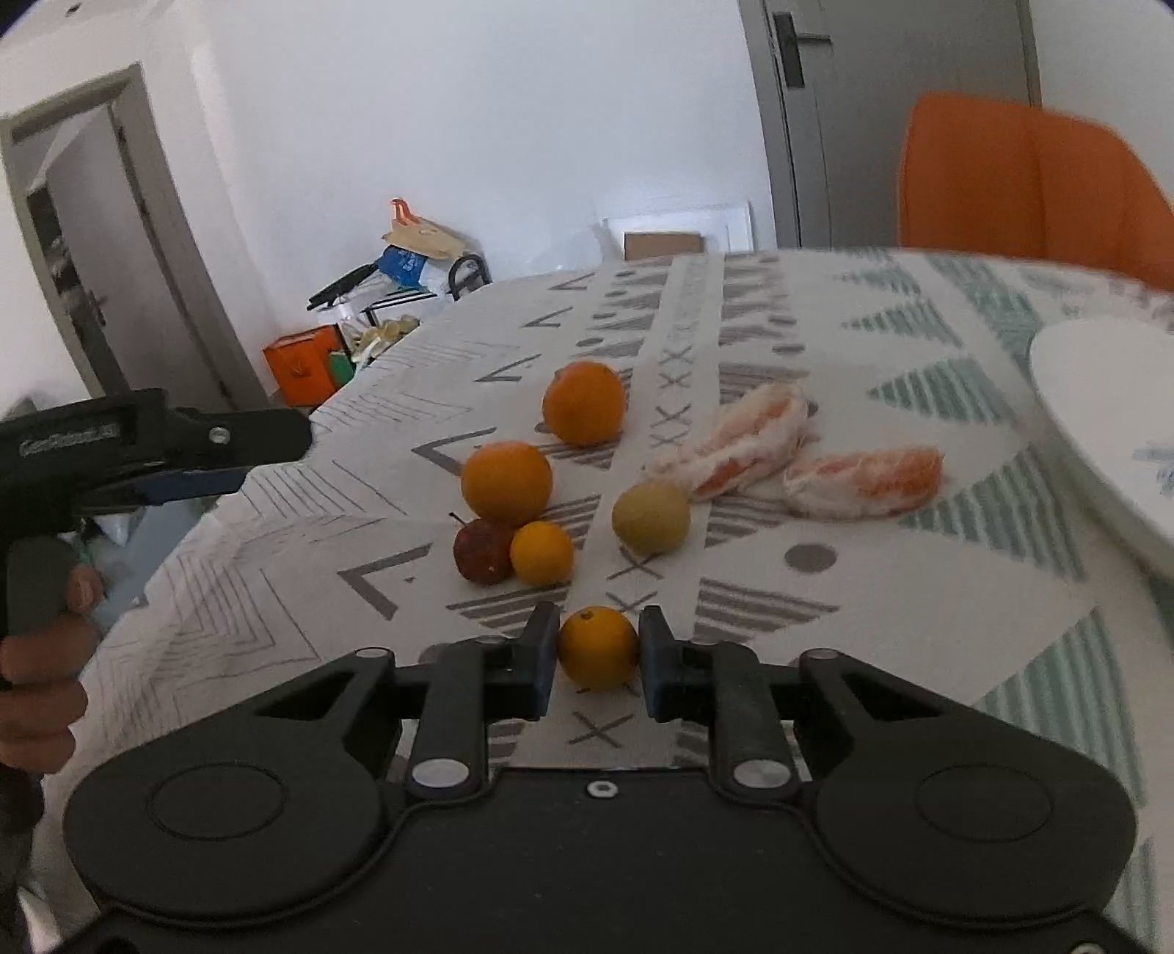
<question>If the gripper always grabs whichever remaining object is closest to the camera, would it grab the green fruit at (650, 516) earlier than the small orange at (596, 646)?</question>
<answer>no</answer>
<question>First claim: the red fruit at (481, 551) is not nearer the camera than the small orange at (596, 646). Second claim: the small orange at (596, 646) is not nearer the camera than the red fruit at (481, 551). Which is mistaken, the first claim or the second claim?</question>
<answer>the second claim</answer>
